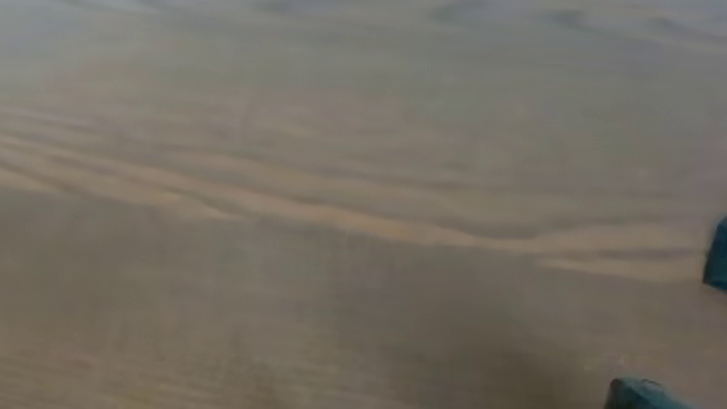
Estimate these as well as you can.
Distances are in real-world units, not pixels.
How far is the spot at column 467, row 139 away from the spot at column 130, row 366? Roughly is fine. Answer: Roughly 9 inches
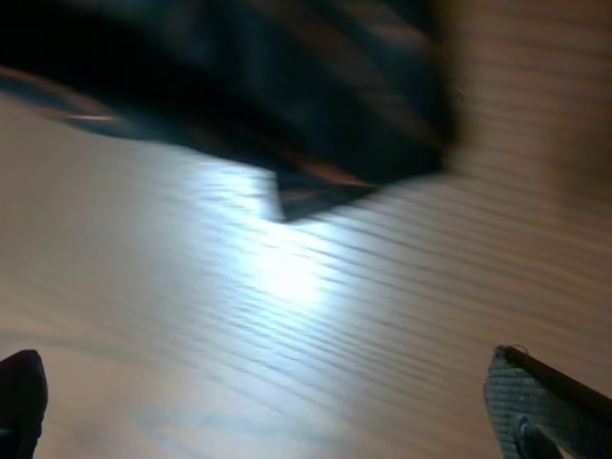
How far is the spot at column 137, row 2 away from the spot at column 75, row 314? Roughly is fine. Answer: Roughly 6 inches
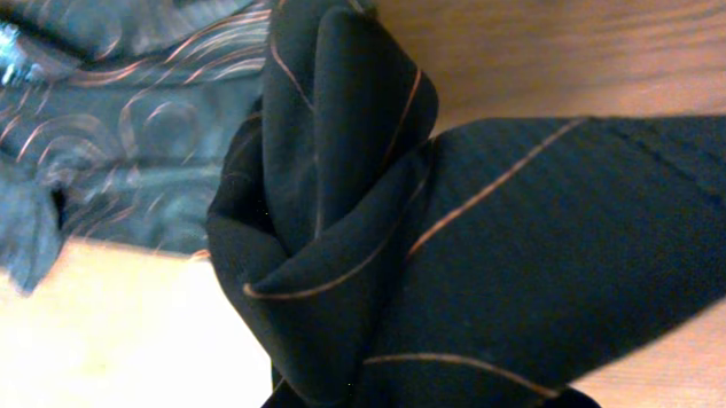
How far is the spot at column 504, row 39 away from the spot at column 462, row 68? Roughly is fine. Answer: Roughly 1 inch
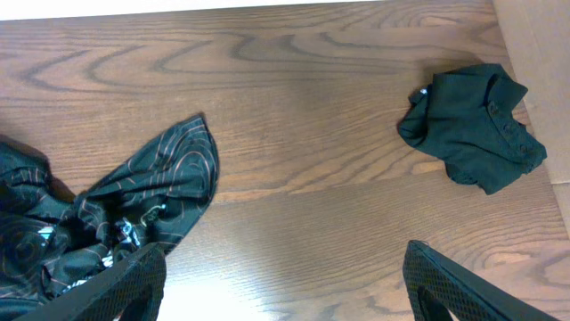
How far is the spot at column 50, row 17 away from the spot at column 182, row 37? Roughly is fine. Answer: Roughly 8 inches
